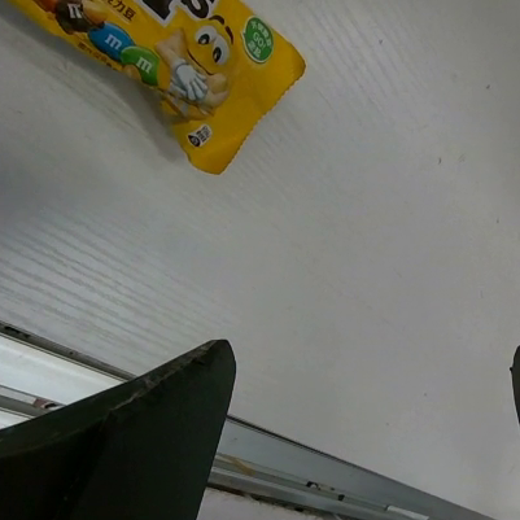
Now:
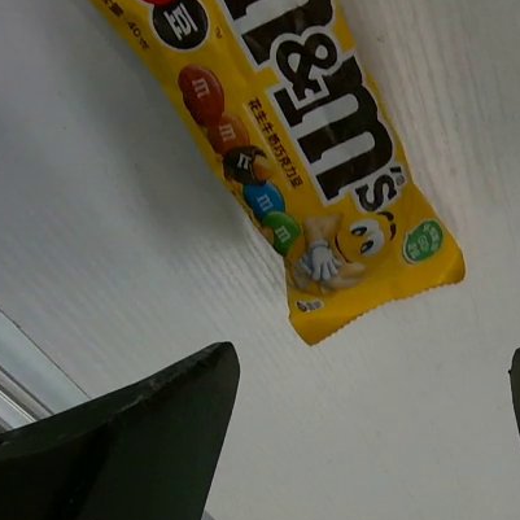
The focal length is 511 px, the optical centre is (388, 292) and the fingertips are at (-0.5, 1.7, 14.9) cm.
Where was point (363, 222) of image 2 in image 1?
[203, 30]
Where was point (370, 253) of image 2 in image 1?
[222, 60]
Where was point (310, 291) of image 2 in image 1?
[194, 116]
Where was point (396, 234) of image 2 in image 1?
[233, 36]
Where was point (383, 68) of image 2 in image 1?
out of view
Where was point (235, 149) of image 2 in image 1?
[61, 1]
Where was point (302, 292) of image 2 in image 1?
[188, 120]
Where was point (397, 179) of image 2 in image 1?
out of view
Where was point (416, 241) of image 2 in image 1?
[253, 39]
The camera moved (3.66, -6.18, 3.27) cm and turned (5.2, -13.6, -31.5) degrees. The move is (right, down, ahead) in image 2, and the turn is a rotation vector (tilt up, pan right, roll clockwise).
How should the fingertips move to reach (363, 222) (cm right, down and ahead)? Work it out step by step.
Same point in image 1: (203, 30)
Lens distortion: small
Corrected for the turn = (203, 30) rotated by (-5.2, 13.6, 31.5) degrees = (469, 67)
Parallax in y = 67 − 222 = -155 px
Pixels from centre = 67 − 292 = -225 px
Depth = (focal length × move down − pixels from centre × move ahead) / parallax = (511 × (-6.18) − (-225) × 3.27) / (-155) = (-3157.98 − (-735.75)) / (-155) = -2422.23 / (-155) = 15.6 cm
Right of the camera = (x − centre x) × depth / focal length = (363 − 388) × 15.6 / 511 = -0.8 cm
Down from the camera = (y − centre y) × depth / focal length = (222 − 292) × 15.6 / 511 = -2.1 cm
Offset = (right, down, depth) − fingertips = (-0.8, -2.1, 15.6) − (-0.5, 1.7, 14.9) = (-0.3, -3.8, 0.7) cm
Between the fingers? no
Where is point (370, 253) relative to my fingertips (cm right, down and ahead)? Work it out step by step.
Same point in image 1: (222, 60)
Lens distortion: small
Corrected for the turn = (222, 60) rotated by (-5.2, 13.6, 31.5) degrees = (470, 98)
Parallax in y = 98 − 253 = -155 px
Pixels from centre = 98 − 292 = -194 px
Depth = (focal length × move down − pixels from centre × move ahead) / parallax = (511 × (-6.18) − (-194) × 3.27) / (-155) = (-3157.98 − (-634.38)) / (-155) = -2523.6 / (-155) = 16.3 cm
Right of the camera = (x − centre x) × depth / focal length = (370 − 388) × 16.3 / 511 = -0.6 cm
Down from the camera = (y − centre y) × depth / focal length = (253 − 292) × 16.3 / 511 = -1.2 cm
Offset = (right, down, depth) − fingertips = (-0.6, -1.2, 16.3) − (-0.5, 1.7, 14.9) = (-0.1, -2.9, 1.4) cm
Between the fingers? no
